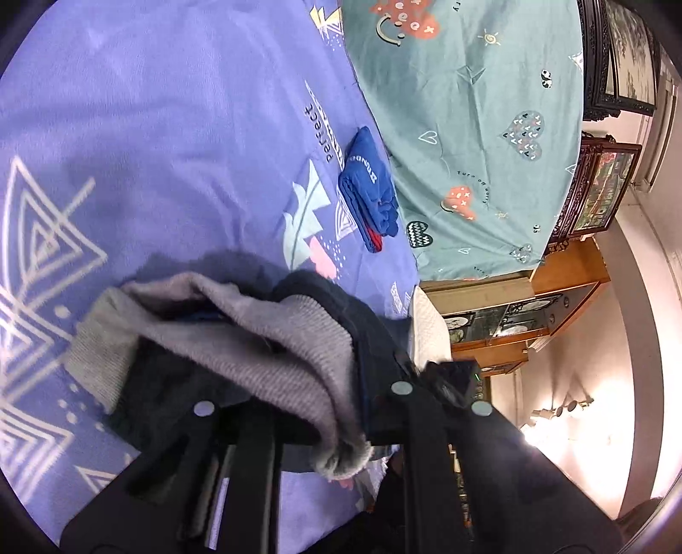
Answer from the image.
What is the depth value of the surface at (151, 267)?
139 mm
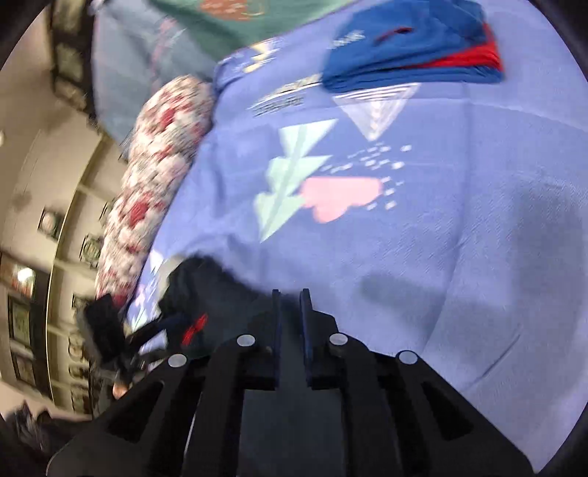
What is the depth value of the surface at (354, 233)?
195 mm
